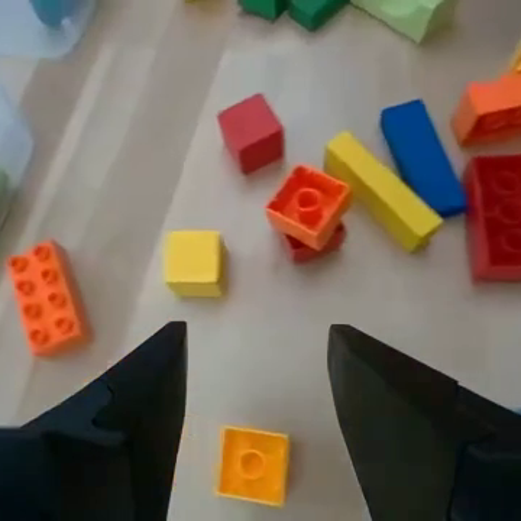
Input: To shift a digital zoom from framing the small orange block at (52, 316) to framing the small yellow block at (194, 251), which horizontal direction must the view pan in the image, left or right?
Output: Right
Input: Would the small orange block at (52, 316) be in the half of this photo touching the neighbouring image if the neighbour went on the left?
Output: Yes
